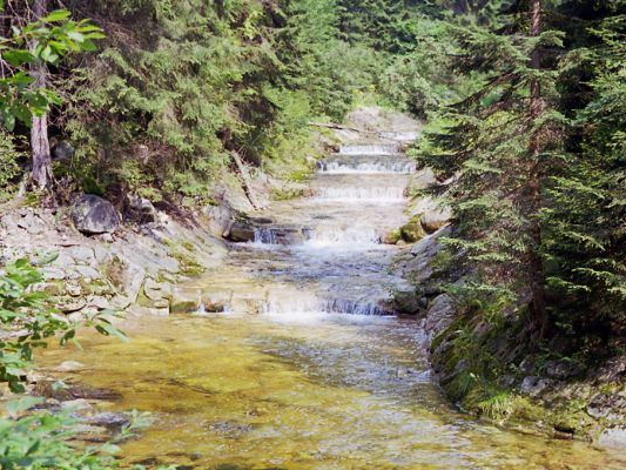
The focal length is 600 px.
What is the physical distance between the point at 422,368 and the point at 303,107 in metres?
17.7

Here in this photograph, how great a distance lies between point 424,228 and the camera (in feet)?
61.5

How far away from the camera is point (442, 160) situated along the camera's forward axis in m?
8.84

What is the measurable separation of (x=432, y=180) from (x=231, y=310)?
489 inches

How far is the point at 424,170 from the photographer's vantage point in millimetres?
25491

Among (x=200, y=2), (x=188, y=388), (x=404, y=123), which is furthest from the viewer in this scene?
(x=404, y=123)

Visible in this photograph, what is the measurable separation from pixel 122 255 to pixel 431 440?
31.5 feet

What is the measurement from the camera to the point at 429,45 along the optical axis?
44.8 metres

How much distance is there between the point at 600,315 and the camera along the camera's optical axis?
7.14m

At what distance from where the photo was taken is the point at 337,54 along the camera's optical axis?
1603 inches

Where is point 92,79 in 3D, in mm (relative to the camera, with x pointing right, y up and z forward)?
(-4912, 3463, 13552)

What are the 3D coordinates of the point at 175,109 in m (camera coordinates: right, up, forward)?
(-3.49, 3.18, 15.42)

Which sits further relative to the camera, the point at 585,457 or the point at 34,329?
the point at 585,457

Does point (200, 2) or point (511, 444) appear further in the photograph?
point (200, 2)

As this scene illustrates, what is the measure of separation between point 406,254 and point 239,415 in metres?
10.3

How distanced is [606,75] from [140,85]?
436 inches

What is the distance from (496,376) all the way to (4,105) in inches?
284

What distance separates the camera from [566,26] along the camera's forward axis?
8354 millimetres

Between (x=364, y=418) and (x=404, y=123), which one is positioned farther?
(x=404, y=123)

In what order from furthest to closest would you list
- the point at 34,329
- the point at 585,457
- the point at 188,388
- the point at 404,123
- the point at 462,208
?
the point at 404,123 > the point at 188,388 > the point at 462,208 > the point at 585,457 > the point at 34,329

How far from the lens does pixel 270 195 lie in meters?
24.4

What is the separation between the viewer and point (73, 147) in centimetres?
1483

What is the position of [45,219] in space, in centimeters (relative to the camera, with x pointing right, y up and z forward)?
(-603, 36, 1375)
